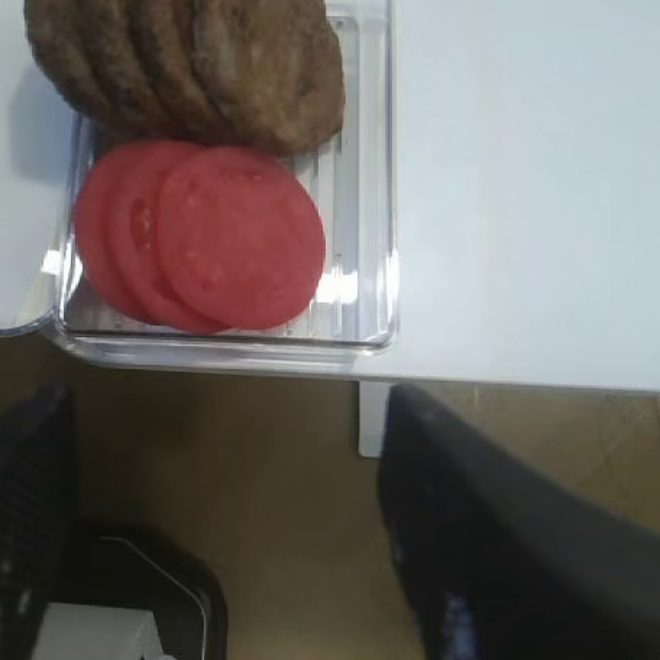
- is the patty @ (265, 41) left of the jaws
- no
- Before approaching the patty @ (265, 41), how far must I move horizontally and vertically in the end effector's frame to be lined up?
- right 1.6 cm / up 5.6 cm
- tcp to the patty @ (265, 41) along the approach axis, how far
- 21.8 cm
